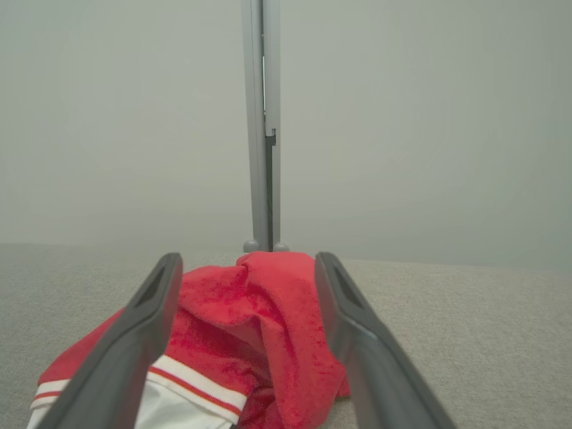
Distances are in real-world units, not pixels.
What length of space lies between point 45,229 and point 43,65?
1.392 feet

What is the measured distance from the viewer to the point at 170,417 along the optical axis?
0.162 metres

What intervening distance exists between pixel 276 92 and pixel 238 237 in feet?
1.107

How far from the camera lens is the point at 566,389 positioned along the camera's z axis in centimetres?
24.7

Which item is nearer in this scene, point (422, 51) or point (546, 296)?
point (546, 296)

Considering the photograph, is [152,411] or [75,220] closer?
[152,411]

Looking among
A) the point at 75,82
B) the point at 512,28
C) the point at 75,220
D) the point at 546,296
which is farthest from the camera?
the point at 75,220

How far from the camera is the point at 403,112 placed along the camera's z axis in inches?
25.46

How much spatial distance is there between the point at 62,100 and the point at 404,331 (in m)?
0.830

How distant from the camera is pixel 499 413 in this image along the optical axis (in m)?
0.224

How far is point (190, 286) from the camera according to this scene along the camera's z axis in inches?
7.59

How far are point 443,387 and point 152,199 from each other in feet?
2.323

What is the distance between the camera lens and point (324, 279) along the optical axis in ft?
0.313

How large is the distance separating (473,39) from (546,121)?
0.625 feet

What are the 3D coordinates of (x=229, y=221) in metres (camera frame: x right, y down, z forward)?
(-0.136, 0.018, 0.775)

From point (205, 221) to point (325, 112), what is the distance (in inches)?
14.38

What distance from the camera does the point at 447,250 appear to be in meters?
0.720

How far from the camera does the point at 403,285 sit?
38.3 centimetres

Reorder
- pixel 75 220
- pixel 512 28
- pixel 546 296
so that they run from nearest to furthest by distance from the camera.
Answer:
1. pixel 546 296
2. pixel 512 28
3. pixel 75 220

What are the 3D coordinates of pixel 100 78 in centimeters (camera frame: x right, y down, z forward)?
(-41.0, -30.3, 68.5)

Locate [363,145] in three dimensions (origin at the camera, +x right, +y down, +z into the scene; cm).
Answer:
(15.0, -13.5, 67.7)

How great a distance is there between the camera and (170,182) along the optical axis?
2.469ft

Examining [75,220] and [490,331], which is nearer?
[490,331]
